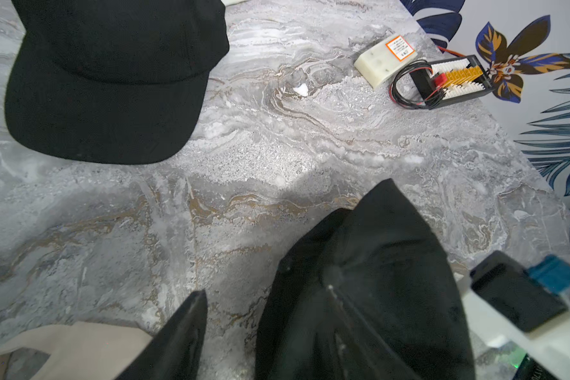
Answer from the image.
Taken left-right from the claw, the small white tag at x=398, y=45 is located 20.3 centimetres right.
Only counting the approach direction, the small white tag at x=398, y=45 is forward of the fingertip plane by 32.1 centimetres.
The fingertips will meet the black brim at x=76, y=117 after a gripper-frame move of 17.7 centimetres left, 4.7 centimetres up and 14.1 centimetres forward.
